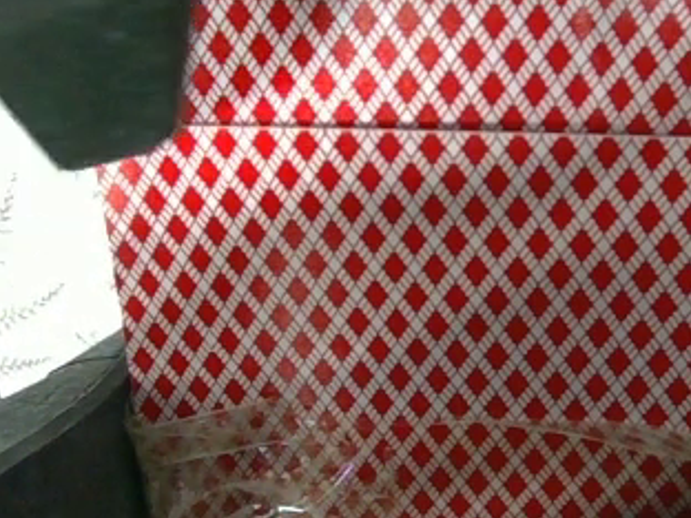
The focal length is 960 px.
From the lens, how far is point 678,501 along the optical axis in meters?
0.099

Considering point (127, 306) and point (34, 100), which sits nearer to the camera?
point (34, 100)

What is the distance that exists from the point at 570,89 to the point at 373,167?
2.0cm

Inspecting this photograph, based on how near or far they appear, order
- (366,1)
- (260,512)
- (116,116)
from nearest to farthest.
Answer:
(116,116) → (366,1) → (260,512)

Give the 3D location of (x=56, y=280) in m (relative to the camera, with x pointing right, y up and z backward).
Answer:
(-0.103, -0.007, -0.358)

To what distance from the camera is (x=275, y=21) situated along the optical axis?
9.0 cm

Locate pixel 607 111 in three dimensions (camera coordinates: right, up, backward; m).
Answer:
(0.025, 0.014, -0.088)

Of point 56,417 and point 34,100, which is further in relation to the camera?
point 56,417

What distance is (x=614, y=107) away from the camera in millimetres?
87

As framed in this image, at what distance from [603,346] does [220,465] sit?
0.142 feet

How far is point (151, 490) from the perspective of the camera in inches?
4.37

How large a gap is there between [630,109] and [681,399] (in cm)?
3.0

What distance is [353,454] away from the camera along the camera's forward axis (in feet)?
0.340

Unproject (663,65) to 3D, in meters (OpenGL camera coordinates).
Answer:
(0.029, 0.018, -0.085)

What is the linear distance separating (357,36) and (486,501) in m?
0.051

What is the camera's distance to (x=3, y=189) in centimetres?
35.5

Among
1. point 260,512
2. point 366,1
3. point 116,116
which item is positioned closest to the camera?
point 116,116

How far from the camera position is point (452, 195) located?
92mm

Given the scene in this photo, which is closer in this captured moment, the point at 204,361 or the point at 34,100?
the point at 34,100

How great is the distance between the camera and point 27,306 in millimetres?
360

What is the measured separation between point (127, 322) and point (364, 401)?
0.026m

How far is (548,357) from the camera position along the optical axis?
0.096 m

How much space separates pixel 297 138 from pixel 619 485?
49mm
